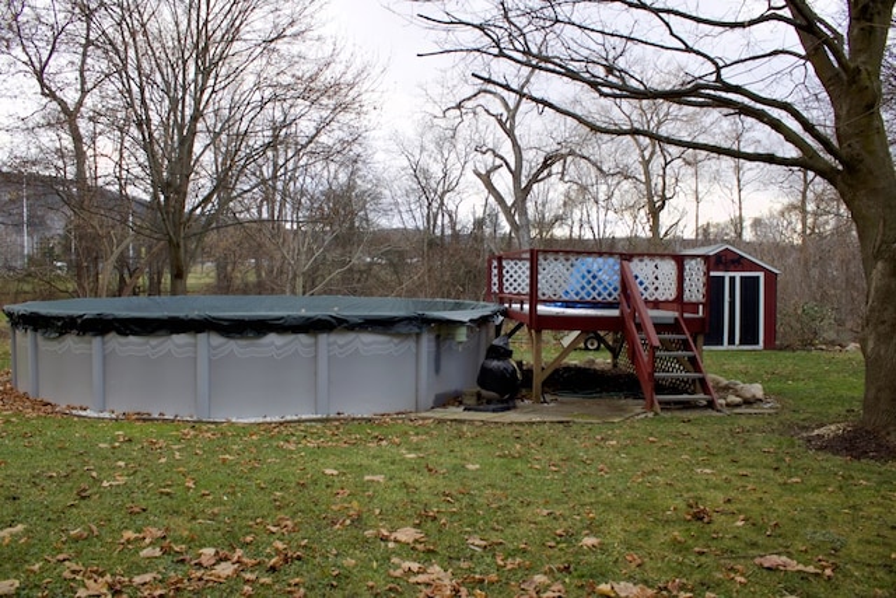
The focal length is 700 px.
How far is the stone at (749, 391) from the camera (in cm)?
872.7
